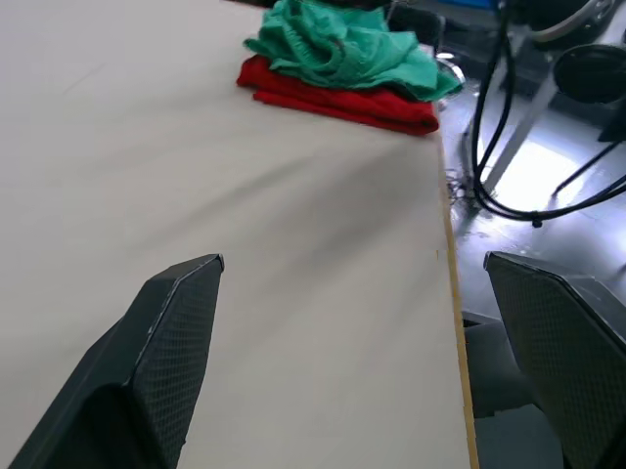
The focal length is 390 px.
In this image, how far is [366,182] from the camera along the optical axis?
1.083ft

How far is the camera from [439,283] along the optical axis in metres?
0.258

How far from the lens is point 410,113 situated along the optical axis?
0.412 meters

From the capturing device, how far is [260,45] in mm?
410

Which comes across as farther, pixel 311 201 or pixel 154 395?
pixel 311 201

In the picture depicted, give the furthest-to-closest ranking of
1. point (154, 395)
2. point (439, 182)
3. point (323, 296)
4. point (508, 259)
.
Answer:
point (439, 182) → point (323, 296) → point (508, 259) → point (154, 395)

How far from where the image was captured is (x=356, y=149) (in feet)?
1.202

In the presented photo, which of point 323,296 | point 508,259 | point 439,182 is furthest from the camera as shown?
point 439,182

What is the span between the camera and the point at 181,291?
0.239ft

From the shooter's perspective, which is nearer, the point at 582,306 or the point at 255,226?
the point at 582,306

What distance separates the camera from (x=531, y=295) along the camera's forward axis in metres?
0.081

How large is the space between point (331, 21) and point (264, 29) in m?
0.072

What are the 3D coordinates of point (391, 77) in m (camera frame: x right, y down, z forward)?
(0.085, -0.169, 0.416)

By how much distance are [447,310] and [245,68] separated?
0.327 m

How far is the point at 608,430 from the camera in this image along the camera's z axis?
0.197ft

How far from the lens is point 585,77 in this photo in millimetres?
267

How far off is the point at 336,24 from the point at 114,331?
430 millimetres

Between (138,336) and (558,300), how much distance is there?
75 mm

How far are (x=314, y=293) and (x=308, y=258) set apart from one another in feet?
0.095

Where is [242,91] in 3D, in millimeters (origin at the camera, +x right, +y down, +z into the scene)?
(-77, -154, 416)

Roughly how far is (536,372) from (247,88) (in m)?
0.411

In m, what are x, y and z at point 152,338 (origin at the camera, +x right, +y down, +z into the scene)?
(-0.026, 0.017, 0.061)
